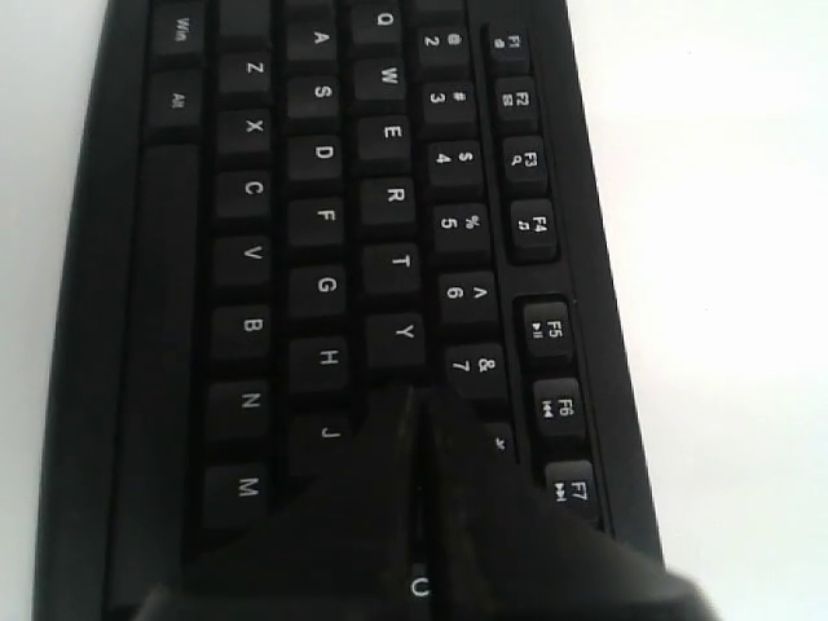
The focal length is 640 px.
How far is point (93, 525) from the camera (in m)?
0.145
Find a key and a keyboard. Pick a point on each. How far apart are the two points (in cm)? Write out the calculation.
Key: at (533, 233), depth ≈ 16.4 cm
Keyboard: at (338, 197), depth ≈ 17.0 cm
Gap across the image ≈ 5.2 cm
Depth gap = 17.0 - 16.4 = 0.6 cm
Total distance = √(gap across the image² + depth gap²) = √(5.2² + 0.6²) = 5.2 cm
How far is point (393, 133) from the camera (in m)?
0.173
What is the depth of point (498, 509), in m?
0.073
